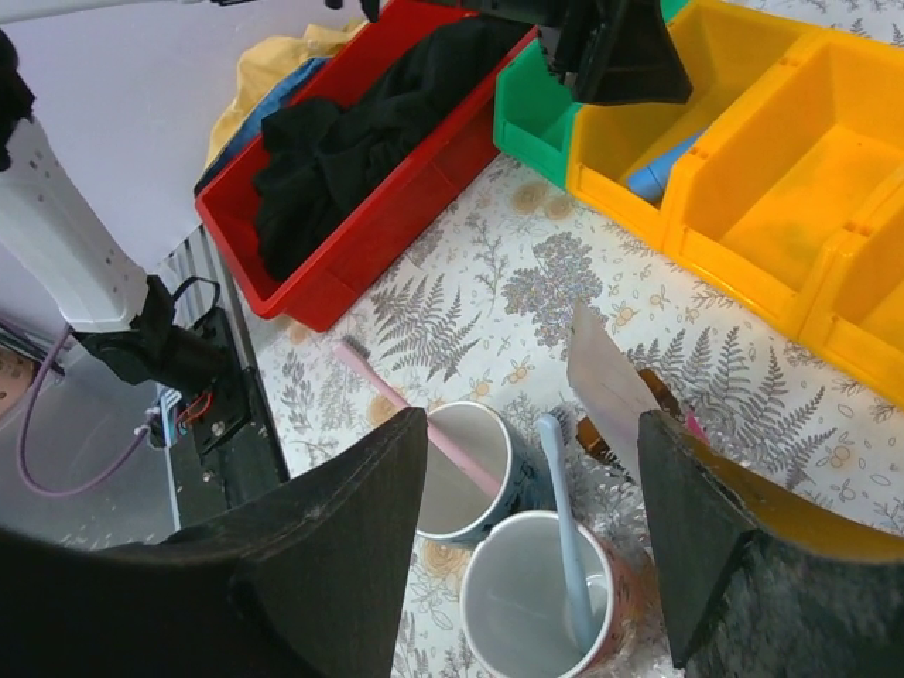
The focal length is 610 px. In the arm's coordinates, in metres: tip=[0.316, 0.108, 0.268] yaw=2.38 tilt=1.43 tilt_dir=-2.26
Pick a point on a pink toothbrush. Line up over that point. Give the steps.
Pink toothbrush: pixel (469, 469)
Going straight down, the gripper lands at: (738, 589)
Error right in the picture ~ -0.140 m
Error up in the picture ~ 0.070 m
Picture right, in the arm's axes = (cos(yaw), sin(yaw)) = (cos(2.38), sin(2.38)) = (-0.724, 0.690)
Picture up, in the arm's axes = (-sin(yaw), cos(yaw)) = (-0.690, -0.724)
Move = error right * picture right + error up * picture up = -0.140 * (-0.724, 0.690) + 0.070 * (-0.690, -0.724) = (0.053, -0.147) m
Target = tip + move = (0.316, 0.108) + (0.053, -0.147) = (0.369, -0.039) m
Length of the move = sqrt(0.053**2 + (-0.147)**2) = 0.156 m
Lined up already (within 0.02 m)? 0.156 >= 0.02, so no
